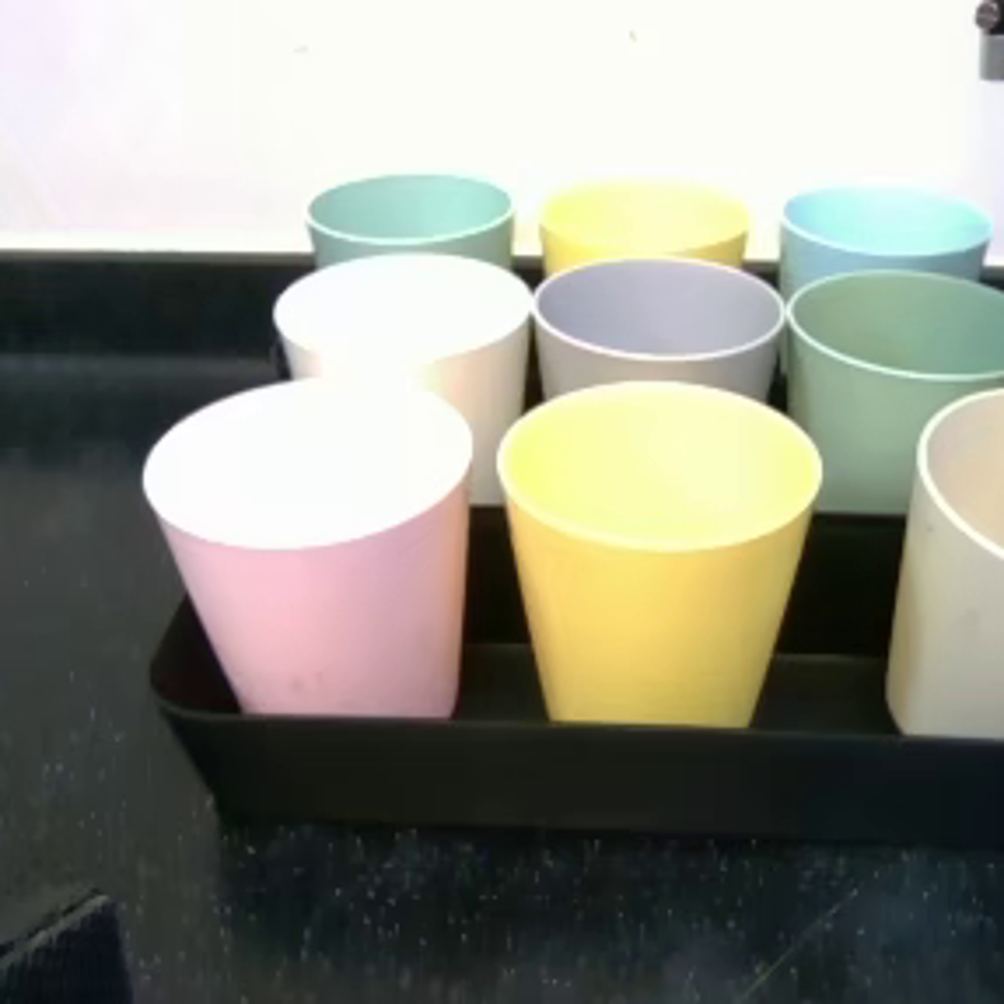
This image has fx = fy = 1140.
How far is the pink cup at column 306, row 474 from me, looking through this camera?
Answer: approx. 28.1 cm
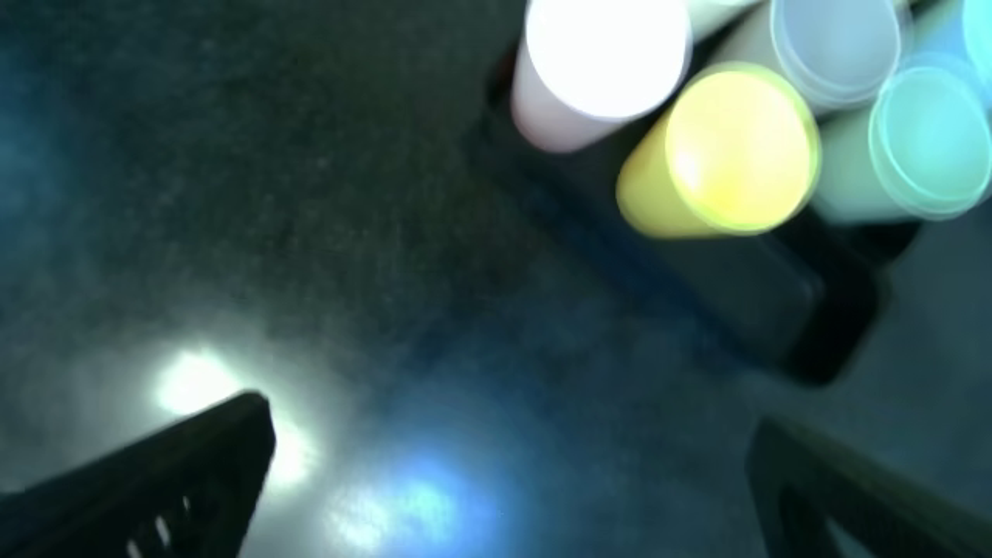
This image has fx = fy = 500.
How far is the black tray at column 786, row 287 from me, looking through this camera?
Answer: approx. 30.8 cm
